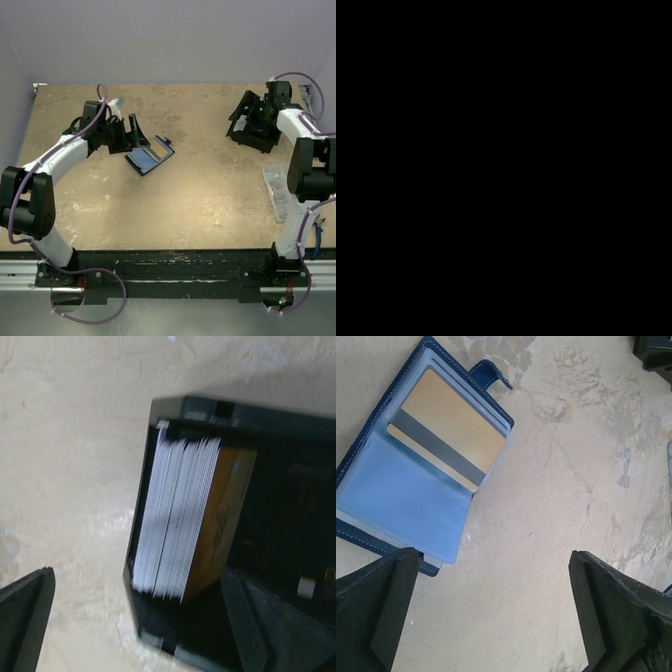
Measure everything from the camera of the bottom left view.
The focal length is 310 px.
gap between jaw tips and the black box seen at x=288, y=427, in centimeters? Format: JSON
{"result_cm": 8.7}
